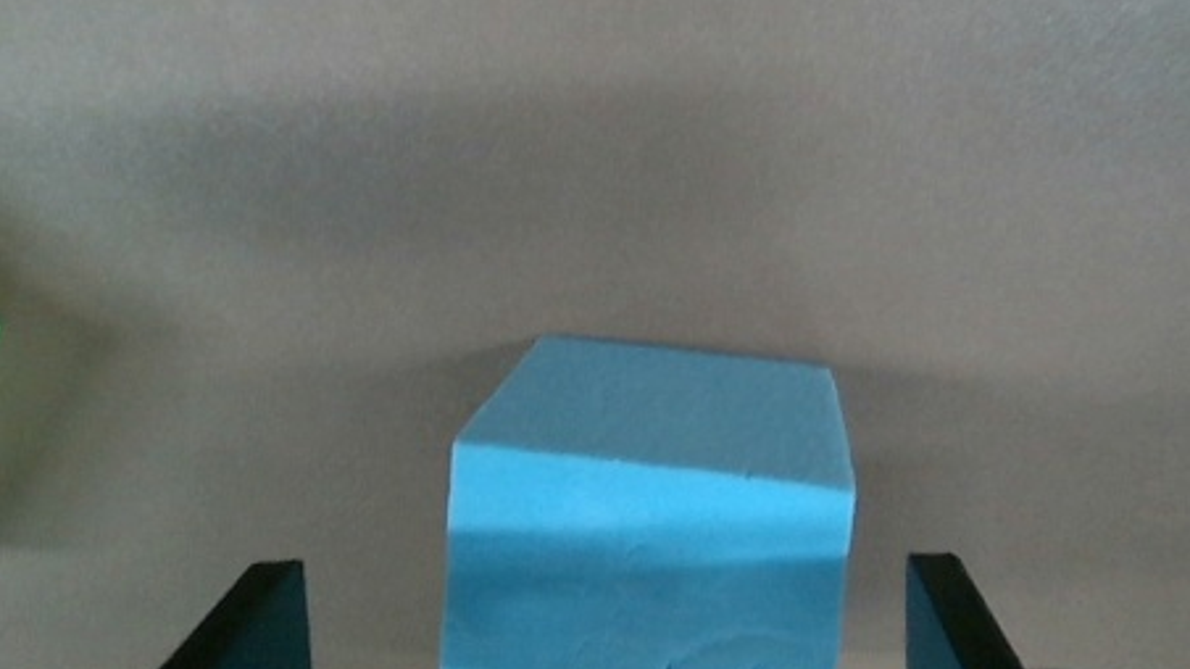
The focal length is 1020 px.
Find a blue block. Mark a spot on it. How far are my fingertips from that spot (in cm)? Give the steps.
Where the fingertips would meet: at (608, 575), depth ≈ 16.4 cm
Blue block: at (654, 504), depth ≈ 14.2 cm
Ahead = object depth - fingertip depth = 14.2 - 16.4 = -2.2 cm
Right of the fingertips ≈ 0.8 cm
Down from the fingertips ≈ -1.8 cm
Straight-line distance = √(ahead² + right² + down²) = √((-2.2)² + 0.8² + (-1.8)²) = 3.0 cm
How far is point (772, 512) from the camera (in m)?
0.141
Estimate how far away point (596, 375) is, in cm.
18.3
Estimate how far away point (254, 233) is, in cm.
20.9
